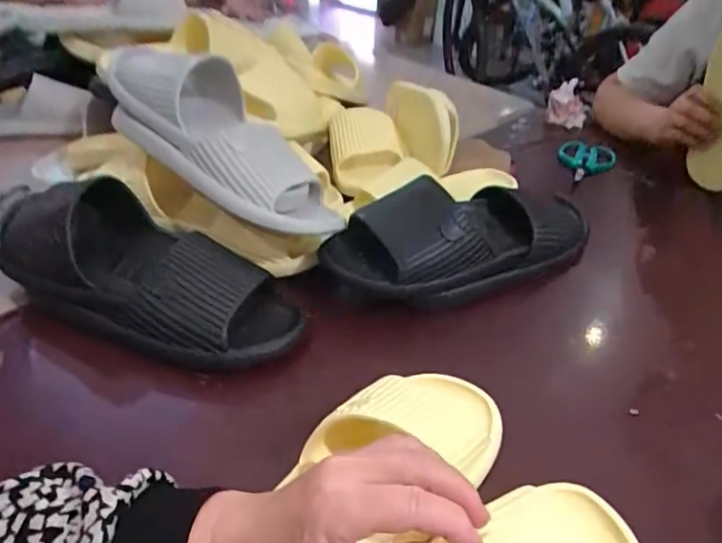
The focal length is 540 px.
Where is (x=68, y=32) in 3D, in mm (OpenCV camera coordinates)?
(-427, -349, 794)

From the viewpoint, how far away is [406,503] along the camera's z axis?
258mm

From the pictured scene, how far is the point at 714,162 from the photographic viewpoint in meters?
0.77

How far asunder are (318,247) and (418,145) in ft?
1.26

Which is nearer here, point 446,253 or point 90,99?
point 446,253

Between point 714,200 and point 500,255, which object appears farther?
point 714,200

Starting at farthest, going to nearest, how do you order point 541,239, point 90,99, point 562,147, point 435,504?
point 562,147
point 90,99
point 541,239
point 435,504

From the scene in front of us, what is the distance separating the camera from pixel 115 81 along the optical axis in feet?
1.89

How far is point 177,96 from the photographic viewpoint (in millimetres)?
557

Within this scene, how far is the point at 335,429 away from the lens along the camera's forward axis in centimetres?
35.6

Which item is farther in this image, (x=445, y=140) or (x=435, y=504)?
(x=445, y=140)

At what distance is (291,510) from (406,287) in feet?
0.96

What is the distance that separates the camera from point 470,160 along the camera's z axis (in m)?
0.85

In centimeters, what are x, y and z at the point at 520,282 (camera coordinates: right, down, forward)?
(17.0, 1.2, 57.9)

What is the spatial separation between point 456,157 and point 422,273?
0.41 meters

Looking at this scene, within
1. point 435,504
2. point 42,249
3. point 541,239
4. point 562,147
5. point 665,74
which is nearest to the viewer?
point 435,504

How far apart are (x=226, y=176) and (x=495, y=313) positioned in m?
0.31

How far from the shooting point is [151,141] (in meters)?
0.54

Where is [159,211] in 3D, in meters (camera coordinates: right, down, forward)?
(-0.213, -0.063, 0.574)

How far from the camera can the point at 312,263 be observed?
0.56 m

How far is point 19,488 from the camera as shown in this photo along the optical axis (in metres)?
0.31

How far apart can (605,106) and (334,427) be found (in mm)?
899

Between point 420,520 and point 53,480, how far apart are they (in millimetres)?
222
